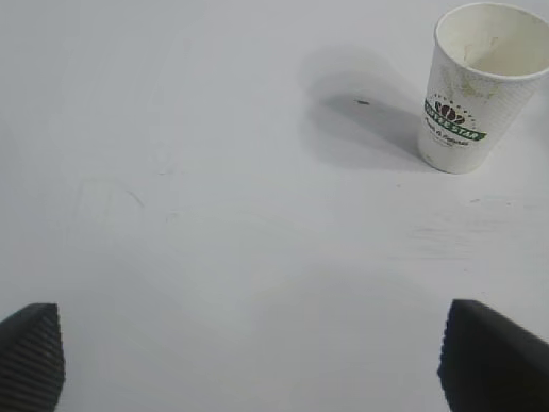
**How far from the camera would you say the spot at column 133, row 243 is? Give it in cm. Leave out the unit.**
42.5

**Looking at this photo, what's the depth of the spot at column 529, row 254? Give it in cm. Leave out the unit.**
42.6

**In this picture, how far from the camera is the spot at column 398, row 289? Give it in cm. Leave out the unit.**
40.7

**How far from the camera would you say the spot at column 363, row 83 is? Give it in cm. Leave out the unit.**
53.3

